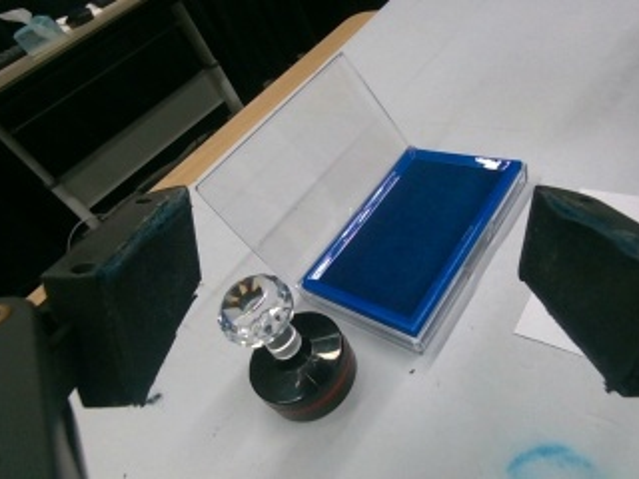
**Question:** Is the faceted crystal knob seen at (256,310) small enough across to fit a 6.7cm opening?
**Answer:** Yes

**Question:** From where this photo was taken, how far away is the faceted crystal knob seen at (256,310)? Report lengths in cm. Reply in plain English.
**Answer:** 18cm, roughly.

